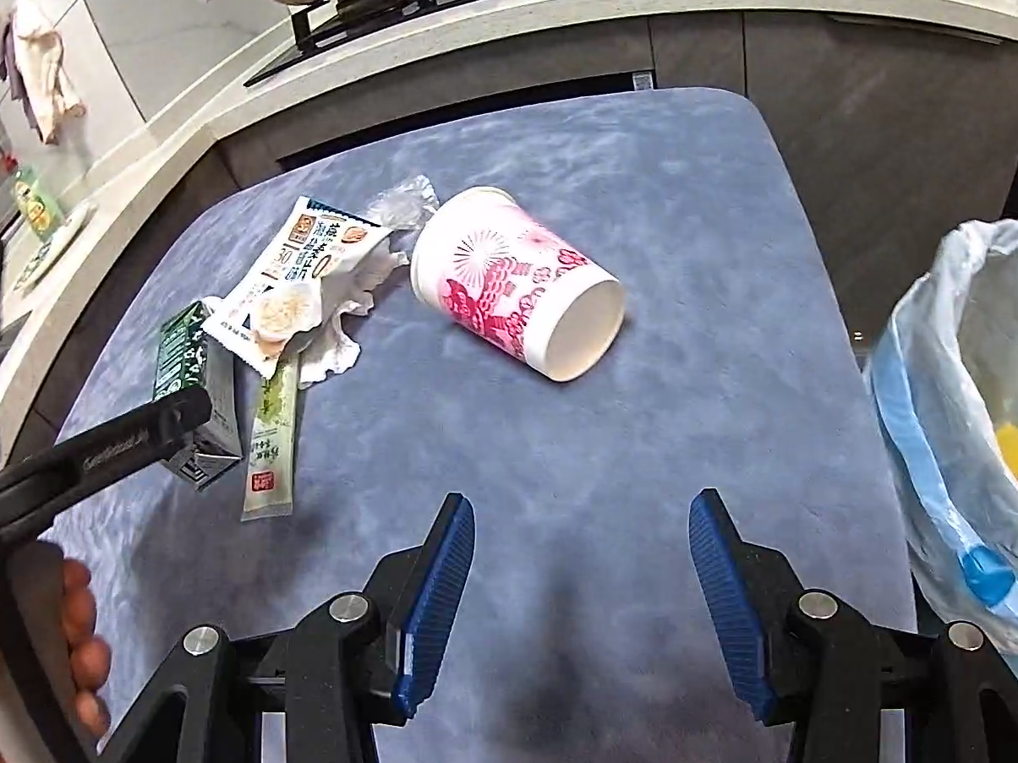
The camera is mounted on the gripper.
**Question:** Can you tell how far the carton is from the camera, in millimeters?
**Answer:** 244 millimeters

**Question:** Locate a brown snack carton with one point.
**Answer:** Not in this picture

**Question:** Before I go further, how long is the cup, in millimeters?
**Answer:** 102 millimeters

